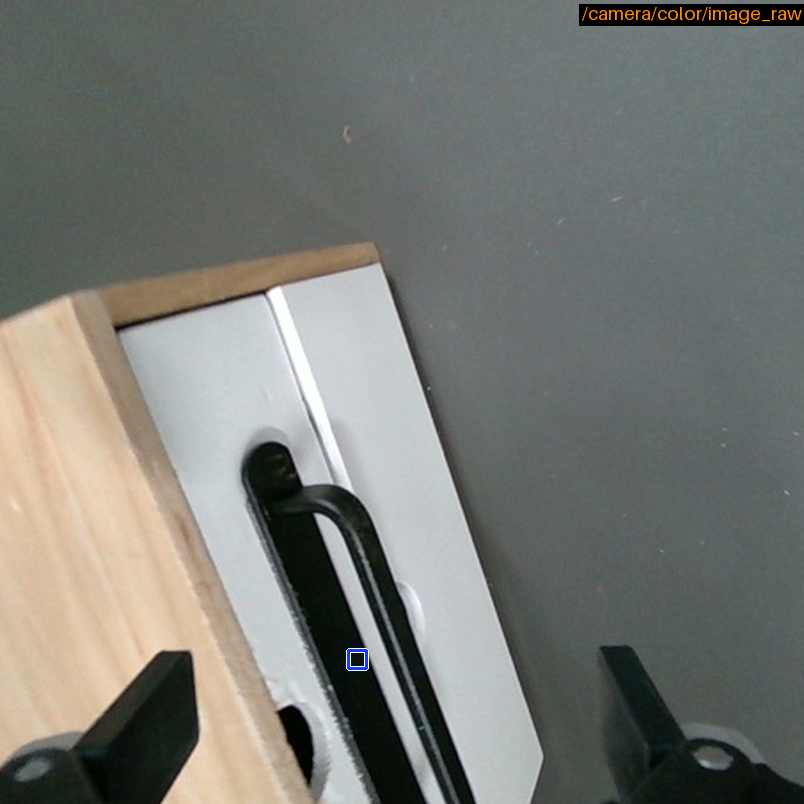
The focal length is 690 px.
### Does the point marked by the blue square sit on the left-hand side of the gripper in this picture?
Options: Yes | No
Yes

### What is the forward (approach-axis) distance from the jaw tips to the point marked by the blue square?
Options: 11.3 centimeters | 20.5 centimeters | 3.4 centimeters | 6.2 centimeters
11.3 centimeters

